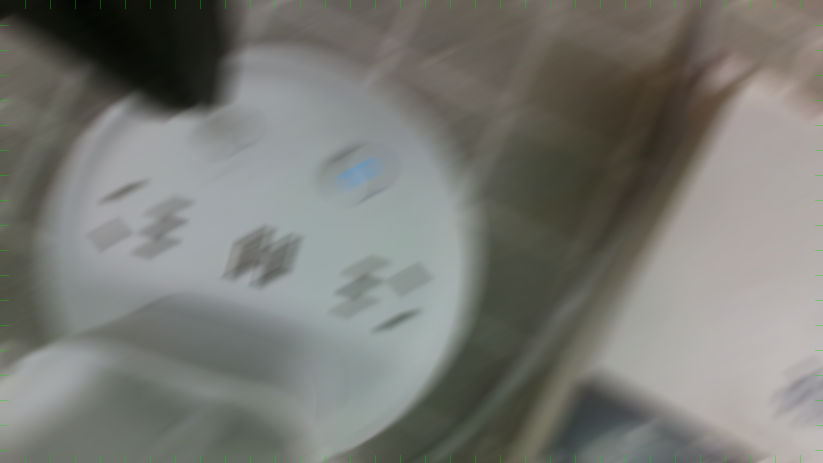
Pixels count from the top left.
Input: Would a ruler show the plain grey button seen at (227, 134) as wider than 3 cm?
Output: no
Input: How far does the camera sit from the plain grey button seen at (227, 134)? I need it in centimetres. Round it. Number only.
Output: 18
